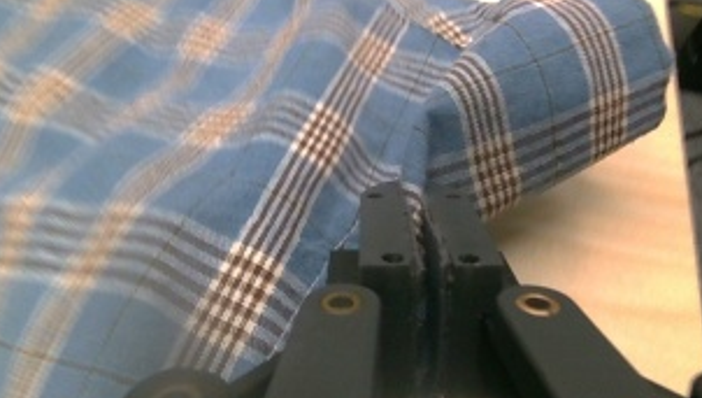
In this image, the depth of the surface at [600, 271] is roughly 143 mm.
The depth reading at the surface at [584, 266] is 144 mm.
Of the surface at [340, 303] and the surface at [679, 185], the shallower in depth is the surface at [340, 303].
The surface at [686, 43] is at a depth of 1144 mm.
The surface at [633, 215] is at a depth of 154 mm.
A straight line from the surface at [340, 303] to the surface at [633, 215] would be 121 mm long.
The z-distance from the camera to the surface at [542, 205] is 155 mm.
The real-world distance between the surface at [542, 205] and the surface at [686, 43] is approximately 1279 mm.
